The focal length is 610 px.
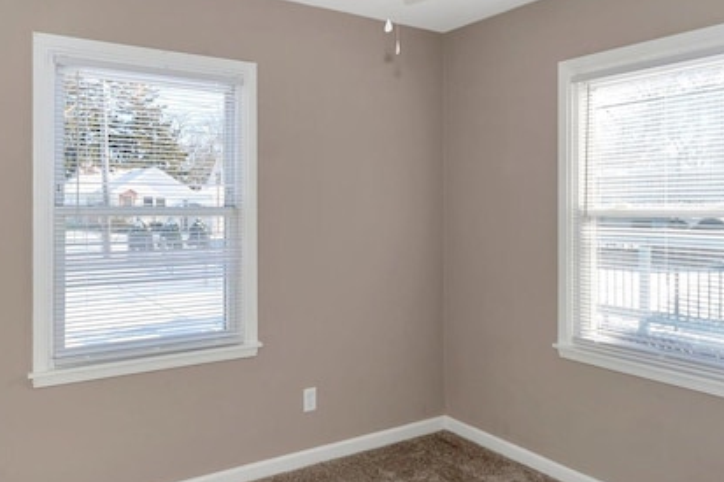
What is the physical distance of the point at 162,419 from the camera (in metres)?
2.93

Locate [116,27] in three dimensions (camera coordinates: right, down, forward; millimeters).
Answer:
(-1144, -996, 2709)

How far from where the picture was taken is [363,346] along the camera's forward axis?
365 cm

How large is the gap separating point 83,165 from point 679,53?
2.69 metres

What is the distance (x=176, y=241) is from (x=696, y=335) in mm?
2414

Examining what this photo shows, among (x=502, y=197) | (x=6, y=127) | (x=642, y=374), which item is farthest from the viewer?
(x=502, y=197)

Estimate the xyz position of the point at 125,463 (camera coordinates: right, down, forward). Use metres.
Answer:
(-1.12, 1.05, 2.82)

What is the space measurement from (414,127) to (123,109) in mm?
1804

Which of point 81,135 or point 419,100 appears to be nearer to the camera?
point 81,135

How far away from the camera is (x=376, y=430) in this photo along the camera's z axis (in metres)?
3.71

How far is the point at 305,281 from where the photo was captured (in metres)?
3.39

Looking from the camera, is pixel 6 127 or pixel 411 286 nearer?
pixel 6 127

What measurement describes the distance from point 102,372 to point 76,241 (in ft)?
2.02

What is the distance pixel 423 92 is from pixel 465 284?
1245 mm

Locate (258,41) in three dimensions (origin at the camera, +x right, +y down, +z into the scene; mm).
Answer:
(-552, -1062, 3154)

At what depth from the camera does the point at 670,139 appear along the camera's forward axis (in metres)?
2.84

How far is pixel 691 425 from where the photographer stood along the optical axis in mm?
2803

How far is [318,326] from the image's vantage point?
3457 millimetres

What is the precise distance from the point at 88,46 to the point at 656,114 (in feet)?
8.56

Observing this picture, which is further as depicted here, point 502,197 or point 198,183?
point 502,197

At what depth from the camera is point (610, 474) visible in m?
3.12

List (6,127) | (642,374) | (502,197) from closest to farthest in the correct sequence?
(6,127) → (642,374) → (502,197)

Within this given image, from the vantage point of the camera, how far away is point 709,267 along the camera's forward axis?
2.73 metres
